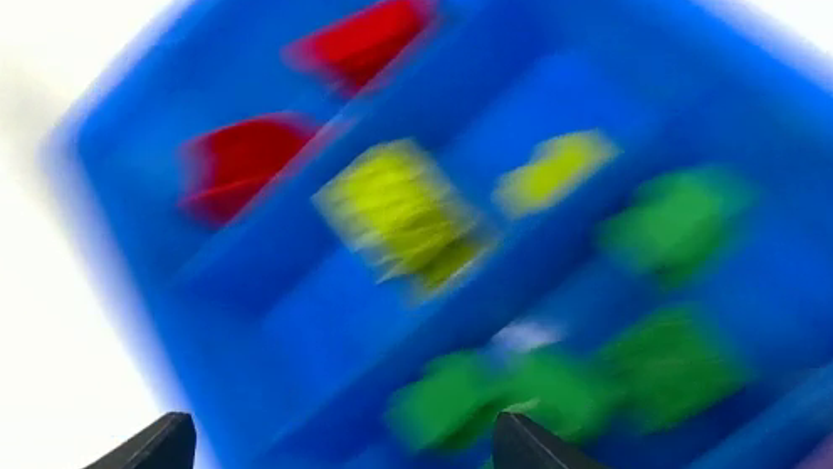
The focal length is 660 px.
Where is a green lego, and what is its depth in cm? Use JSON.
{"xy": [672, 370], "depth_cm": 20.6}
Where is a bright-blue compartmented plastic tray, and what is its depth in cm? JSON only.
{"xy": [288, 345], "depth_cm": 30.2}
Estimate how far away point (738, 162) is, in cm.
20.4
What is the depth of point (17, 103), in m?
0.47
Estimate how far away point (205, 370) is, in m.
0.23
